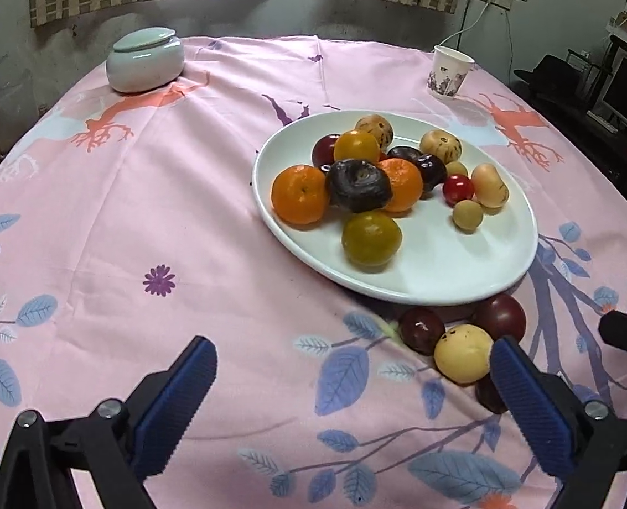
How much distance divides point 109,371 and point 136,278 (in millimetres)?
74

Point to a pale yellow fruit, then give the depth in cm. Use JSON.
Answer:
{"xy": [463, 352], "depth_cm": 17.5}

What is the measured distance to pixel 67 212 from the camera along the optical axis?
259 mm

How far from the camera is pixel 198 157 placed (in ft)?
1.069

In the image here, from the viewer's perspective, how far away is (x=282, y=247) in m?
0.256

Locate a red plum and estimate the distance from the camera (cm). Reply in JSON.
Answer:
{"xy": [504, 315], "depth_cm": 19.3}

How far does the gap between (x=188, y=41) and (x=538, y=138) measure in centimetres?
71.6

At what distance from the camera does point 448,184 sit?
291mm

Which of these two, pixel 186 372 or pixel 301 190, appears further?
pixel 301 190

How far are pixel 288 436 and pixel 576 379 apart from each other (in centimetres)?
21.4

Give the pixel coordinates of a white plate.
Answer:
[408, 294]

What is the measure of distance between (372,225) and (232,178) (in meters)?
0.149

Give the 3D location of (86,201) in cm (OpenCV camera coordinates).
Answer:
(-21.9, -4.7, 27.1)

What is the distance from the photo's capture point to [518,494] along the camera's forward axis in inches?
5.34

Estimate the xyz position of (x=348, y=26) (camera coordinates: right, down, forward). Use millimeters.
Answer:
(103, -811, 1009)

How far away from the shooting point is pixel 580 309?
0.765 feet

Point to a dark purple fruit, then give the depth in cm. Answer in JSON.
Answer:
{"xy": [358, 184], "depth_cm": 23.3}

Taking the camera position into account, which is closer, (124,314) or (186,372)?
(186,372)

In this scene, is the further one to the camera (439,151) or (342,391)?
(439,151)

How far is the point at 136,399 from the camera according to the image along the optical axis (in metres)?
0.077

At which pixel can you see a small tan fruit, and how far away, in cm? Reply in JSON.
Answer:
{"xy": [467, 215], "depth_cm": 26.8}

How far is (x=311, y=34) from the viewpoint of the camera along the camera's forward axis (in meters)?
1.025

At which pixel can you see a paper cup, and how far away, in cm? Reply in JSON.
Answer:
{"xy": [450, 72], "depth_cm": 46.0}
